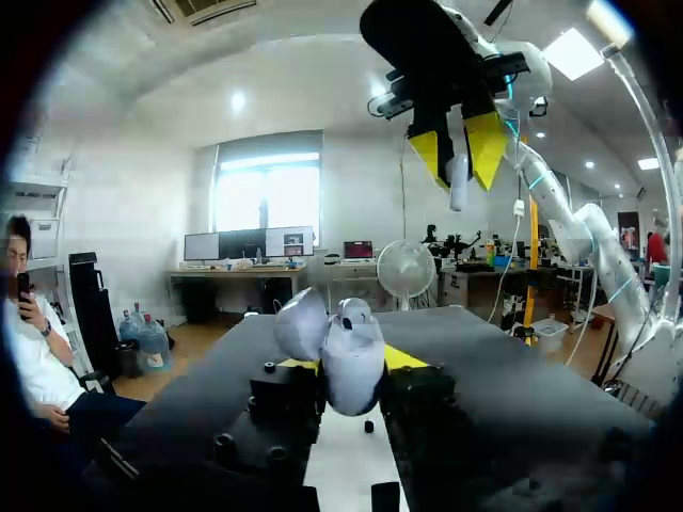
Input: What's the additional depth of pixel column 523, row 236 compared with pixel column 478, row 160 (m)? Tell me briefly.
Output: About 2.53 m.
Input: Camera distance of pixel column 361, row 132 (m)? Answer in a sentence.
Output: It's about 2.66 m away.
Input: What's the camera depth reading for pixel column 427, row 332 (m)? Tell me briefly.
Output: Depth: 0.49 m.
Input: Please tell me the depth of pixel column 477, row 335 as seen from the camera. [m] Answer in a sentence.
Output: Pixel column 477, row 335 sits about 0.44 m away.
